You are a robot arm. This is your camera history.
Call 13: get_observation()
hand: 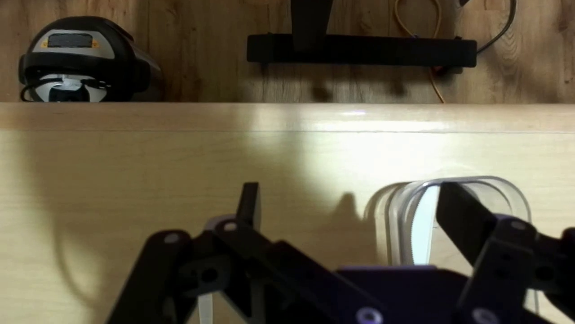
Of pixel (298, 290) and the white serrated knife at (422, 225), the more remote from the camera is the white serrated knife at (422, 225).
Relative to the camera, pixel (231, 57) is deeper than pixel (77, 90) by 26.1 centimeters.
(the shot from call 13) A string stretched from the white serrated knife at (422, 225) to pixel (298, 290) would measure 20.7 centimeters.
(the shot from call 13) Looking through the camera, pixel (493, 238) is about 10.3 centimeters away.
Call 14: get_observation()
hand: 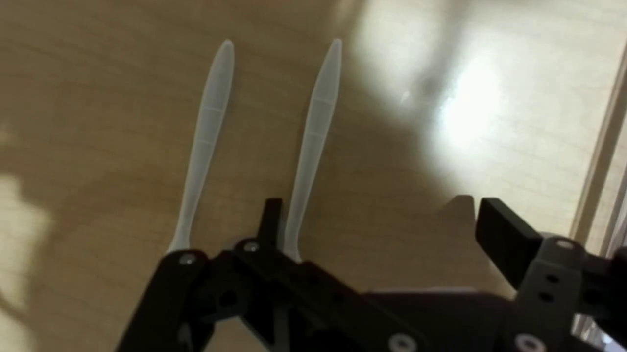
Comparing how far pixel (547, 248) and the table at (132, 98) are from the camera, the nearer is pixel (547, 248).
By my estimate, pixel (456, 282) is 17.4 centimeters from the camera.
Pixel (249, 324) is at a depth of 11.3 centimeters.
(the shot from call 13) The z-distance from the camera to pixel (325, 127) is 26.5 centimeters.
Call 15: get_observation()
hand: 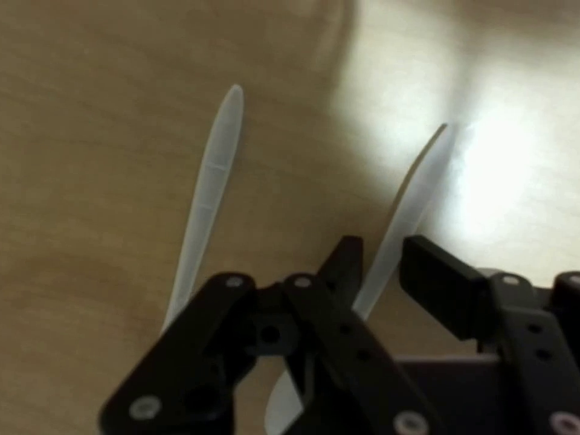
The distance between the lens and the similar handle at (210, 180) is 16.6 centimeters.
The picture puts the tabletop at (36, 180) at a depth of 16.5 centimeters.
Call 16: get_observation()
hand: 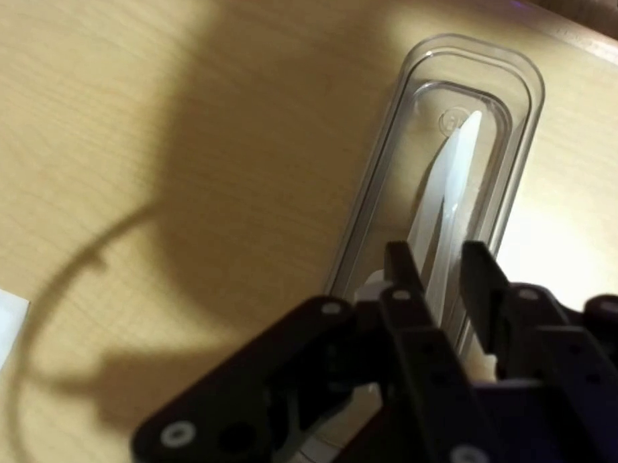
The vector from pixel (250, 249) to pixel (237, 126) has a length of 8.6 centimeters.
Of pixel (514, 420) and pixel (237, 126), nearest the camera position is pixel (514, 420).
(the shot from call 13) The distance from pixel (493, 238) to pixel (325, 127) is 17.3 centimeters.
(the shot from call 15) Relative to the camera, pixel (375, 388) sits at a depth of 7.7 centimeters.
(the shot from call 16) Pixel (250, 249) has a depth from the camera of 32.5 centimeters.
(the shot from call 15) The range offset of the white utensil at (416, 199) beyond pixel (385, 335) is 7.3 centimeters.
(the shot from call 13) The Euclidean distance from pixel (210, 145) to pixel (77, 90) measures 67.7 centimeters.
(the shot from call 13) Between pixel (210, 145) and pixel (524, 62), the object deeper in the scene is pixel (524, 62).
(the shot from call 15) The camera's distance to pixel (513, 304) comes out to 10.8 centimeters.
